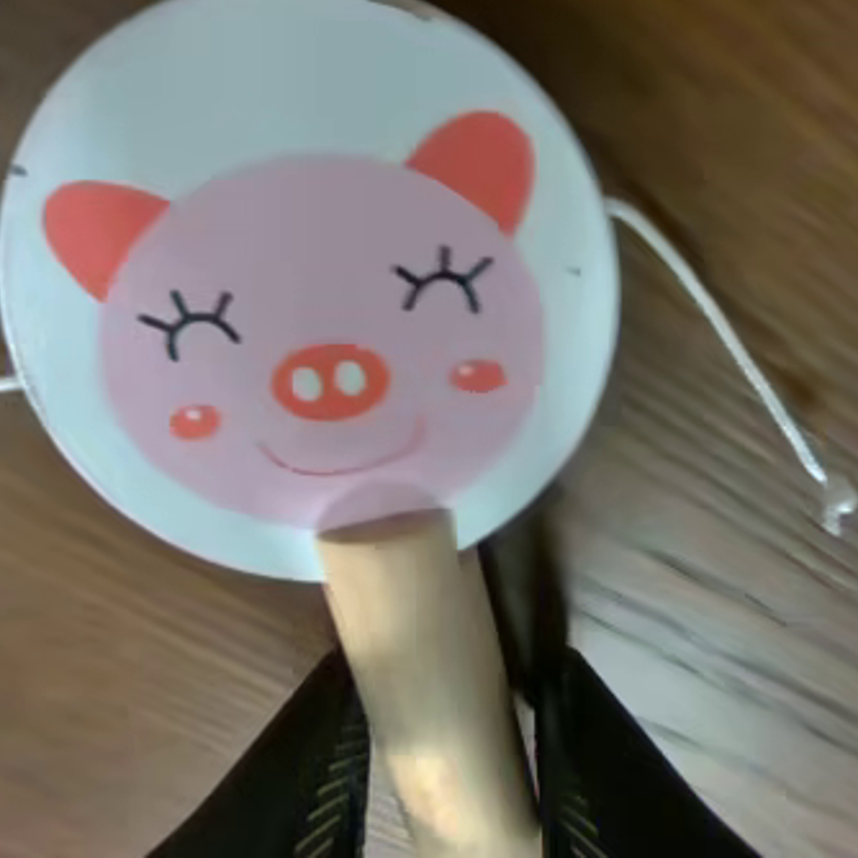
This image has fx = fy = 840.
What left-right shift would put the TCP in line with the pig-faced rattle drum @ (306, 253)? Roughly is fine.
Left by 1 cm.
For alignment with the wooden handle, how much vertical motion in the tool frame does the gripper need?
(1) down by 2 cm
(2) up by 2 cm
(2) up by 2 cm
